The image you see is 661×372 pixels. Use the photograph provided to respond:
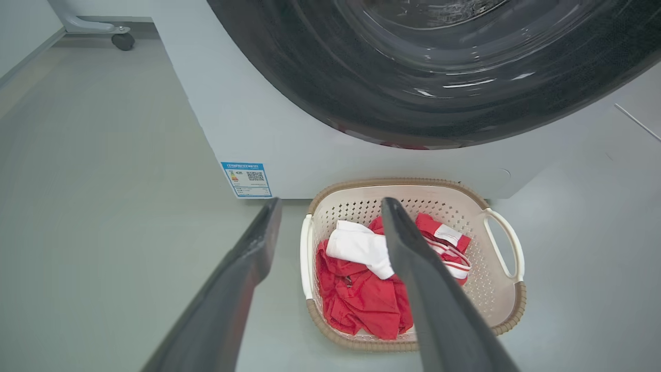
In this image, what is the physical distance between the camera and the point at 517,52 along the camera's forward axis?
0.275 m

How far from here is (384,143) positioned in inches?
13.33

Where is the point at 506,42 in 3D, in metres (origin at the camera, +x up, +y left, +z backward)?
(0.173, -0.197, -0.273)

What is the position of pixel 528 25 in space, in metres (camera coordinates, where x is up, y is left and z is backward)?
(0.187, -0.216, -0.263)

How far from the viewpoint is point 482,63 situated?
28.3 centimetres

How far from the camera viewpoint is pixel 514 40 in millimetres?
271

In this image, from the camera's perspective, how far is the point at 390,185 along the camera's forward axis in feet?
1.419

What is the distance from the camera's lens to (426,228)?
443mm

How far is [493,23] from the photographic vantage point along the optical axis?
0.877ft

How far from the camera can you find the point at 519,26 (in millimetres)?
265

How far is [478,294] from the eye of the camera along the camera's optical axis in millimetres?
394
